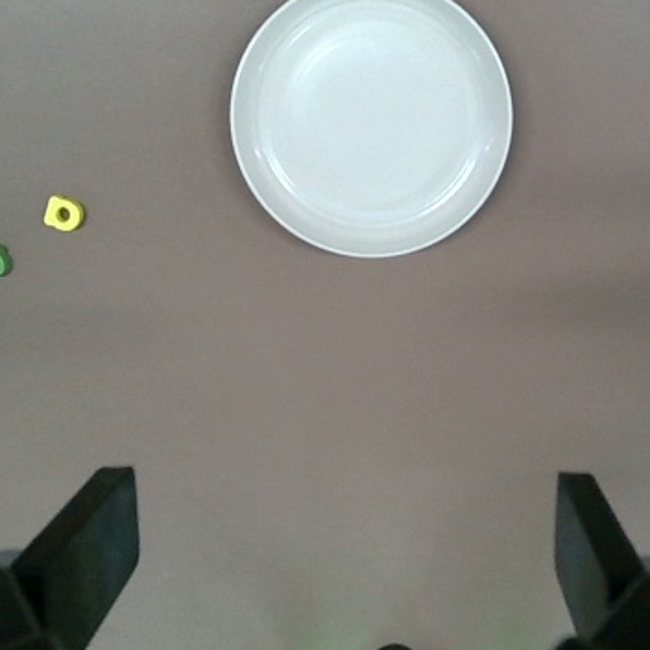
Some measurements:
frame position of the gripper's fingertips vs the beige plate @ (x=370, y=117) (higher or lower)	lower
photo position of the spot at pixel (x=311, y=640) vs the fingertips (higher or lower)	lower
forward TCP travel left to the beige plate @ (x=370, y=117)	370mm
